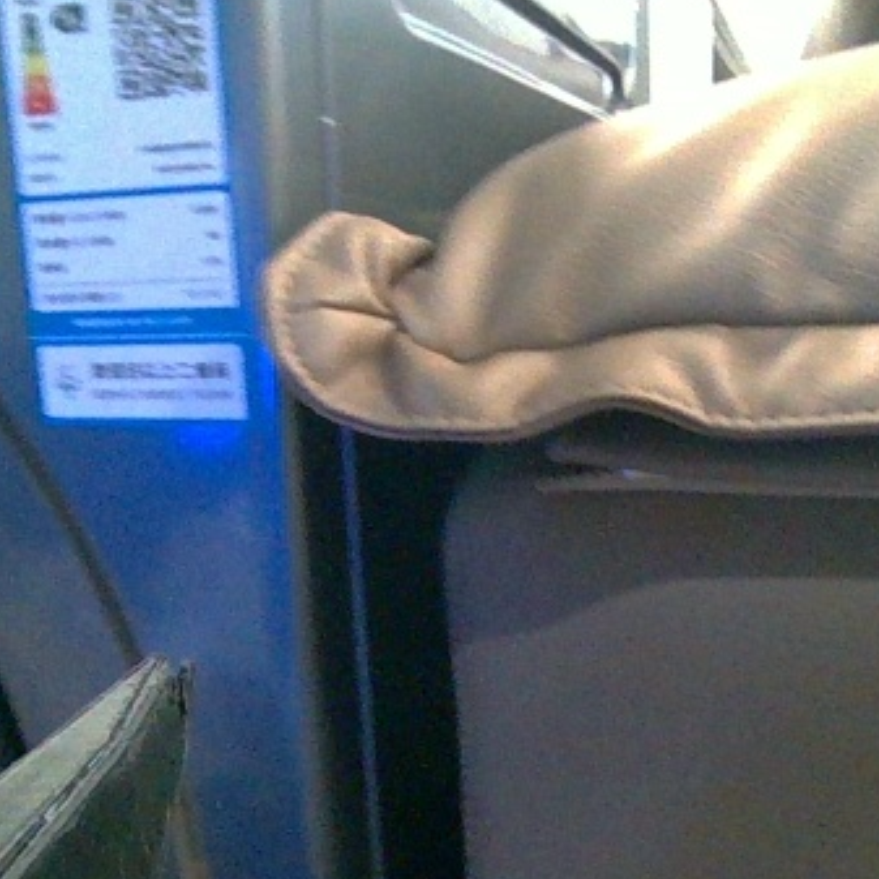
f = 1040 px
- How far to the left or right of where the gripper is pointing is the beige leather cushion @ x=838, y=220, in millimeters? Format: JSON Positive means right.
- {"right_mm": 68}
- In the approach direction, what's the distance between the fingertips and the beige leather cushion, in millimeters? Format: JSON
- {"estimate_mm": 152}
